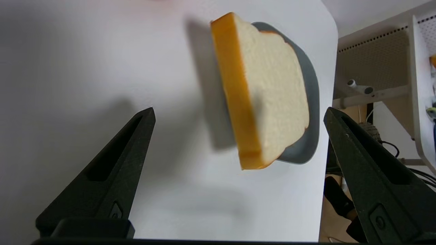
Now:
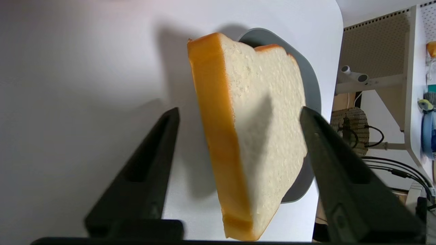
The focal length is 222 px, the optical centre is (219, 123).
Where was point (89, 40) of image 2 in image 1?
[142, 24]
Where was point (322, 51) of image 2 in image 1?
[319, 51]
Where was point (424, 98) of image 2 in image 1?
[433, 106]
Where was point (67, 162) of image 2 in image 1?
[127, 103]
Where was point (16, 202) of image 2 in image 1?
[97, 122]
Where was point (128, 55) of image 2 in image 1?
[167, 37]
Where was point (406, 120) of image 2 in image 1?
[415, 128]
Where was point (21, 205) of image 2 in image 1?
[99, 125]
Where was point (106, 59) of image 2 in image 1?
[152, 37]
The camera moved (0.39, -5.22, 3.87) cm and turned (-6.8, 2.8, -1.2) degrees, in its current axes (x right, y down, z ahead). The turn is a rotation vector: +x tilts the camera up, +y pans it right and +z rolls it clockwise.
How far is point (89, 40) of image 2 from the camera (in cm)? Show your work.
Same point in image 1: (142, 24)
Lens distortion: small
Corrected for the turn = (142, 24) rotated by (6.8, -2.8, 1.2) degrees = (127, -14)
Shift in y = -14 − 40 = -54 px
Pixels from centre = -14 − 123 = -137 px
Depth = (focal length × move down − pixels from centre × move ahead) ÷ shift = (222 × (-5.22) − (-137) × 3.87) ÷ (-54) = (-1158.84 − (-530.19)) ÷ (-54) = -628.65 ÷ (-54) = 11.6 cm
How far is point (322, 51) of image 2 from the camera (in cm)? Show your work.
Same point in image 1: (319, 51)
Lens distortion: small
Corrected for the turn = (319, 51) rotated by (6.8, -2.8, 1.2) degrees = (312, 25)
Shift in y = 25 − 51 = -26 px
Pixels from centre = 25 − 123 = -98 px
Depth = (focal length × move down − pixels from centre × move ahead) ÷ shift = (222 × (-5.22) − (-98) × 3.87) ÷ (-26) = (-1158.84 − (-379.26)) ÷ (-26) = -779.58 ÷ (-26) = 30.0 cm
